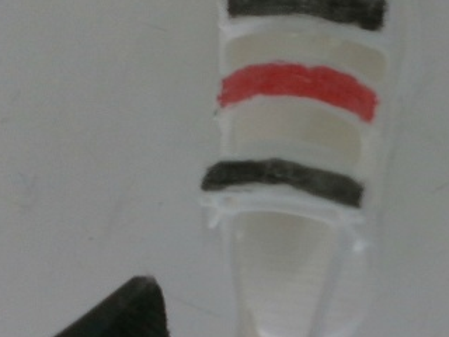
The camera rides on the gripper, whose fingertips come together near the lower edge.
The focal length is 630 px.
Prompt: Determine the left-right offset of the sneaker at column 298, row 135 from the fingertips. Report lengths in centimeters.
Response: left: 1.1 cm

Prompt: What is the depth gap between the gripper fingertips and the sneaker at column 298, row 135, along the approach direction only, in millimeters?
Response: 39 mm

